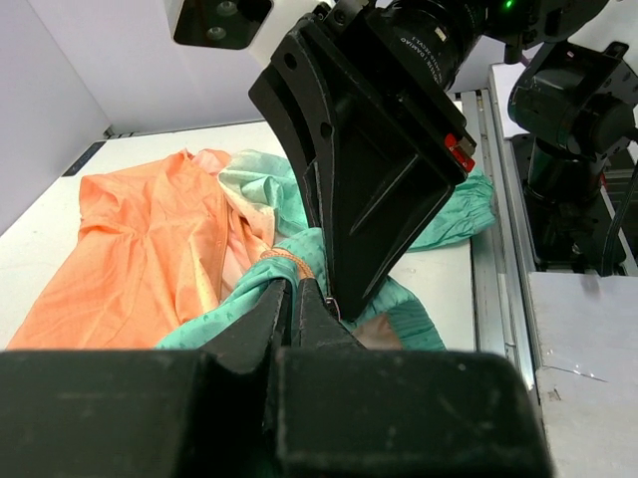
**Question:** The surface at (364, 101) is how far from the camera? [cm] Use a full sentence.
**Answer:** From where the picture was taken, the surface at (364, 101) is about 16.6 cm away.

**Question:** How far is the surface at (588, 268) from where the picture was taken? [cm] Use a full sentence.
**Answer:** In camera coordinates, the surface at (588, 268) has a depth of 34.4 cm.

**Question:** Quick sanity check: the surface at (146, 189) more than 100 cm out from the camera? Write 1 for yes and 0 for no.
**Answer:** 0

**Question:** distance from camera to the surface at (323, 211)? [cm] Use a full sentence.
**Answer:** The distance from the camera to the surface at (323, 211) comes out to 17.2 cm.

